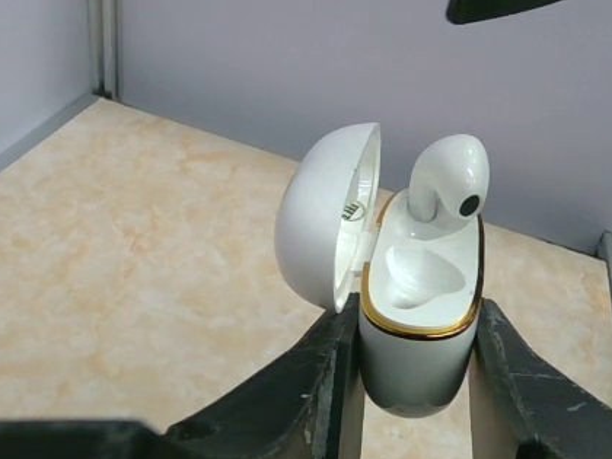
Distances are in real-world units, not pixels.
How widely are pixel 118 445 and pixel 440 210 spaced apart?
4.04 inches

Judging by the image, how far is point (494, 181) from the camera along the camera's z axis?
84.8 centimetres

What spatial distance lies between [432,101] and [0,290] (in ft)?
1.72

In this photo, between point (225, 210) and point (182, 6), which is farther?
point (182, 6)

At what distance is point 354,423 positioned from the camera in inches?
4.37

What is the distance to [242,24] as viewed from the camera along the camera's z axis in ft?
2.73

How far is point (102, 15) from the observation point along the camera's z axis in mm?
869

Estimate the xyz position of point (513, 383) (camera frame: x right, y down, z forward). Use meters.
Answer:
(0.030, 0.023, 0.088)

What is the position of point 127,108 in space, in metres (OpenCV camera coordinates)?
(-0.229, -0.159, 0.880)

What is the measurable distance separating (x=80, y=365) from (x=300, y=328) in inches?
7.59

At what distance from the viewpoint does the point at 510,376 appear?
0.09 meters

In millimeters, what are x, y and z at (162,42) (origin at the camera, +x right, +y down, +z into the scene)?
(-187, -249, 885)

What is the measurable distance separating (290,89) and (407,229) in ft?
2.50

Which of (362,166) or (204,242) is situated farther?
(204,242)

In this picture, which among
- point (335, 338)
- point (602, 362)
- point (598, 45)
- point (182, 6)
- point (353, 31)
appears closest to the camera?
point (335, 338)

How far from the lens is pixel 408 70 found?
79.6 centimetres

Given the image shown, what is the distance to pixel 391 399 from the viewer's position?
0.394ft

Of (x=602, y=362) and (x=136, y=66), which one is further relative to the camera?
(x=136, y=66)

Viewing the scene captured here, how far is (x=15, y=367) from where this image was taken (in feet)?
1.81

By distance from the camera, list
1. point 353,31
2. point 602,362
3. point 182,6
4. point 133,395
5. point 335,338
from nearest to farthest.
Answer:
1. point 335,338
2. point 133,395
3. point 602,362
4. point 353,31
5. point 182,6

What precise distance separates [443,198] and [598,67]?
2.286 ft

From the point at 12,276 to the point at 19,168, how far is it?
169mm

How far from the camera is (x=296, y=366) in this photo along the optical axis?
101mm
